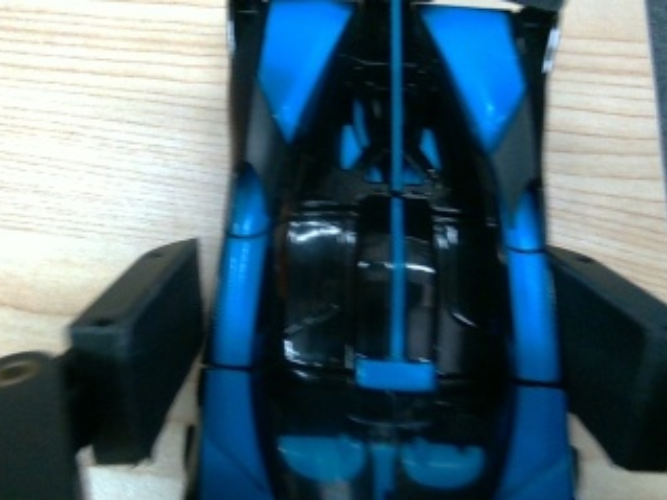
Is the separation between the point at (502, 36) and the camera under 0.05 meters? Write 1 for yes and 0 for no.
0

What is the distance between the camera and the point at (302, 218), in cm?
8.2 centimeters.

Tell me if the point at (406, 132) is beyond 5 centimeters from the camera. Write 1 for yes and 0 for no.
1

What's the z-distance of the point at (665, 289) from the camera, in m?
0.111 meters.

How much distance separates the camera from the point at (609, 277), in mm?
76 millimeters.

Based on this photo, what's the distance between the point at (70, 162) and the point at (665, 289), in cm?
15.1 centimeters.

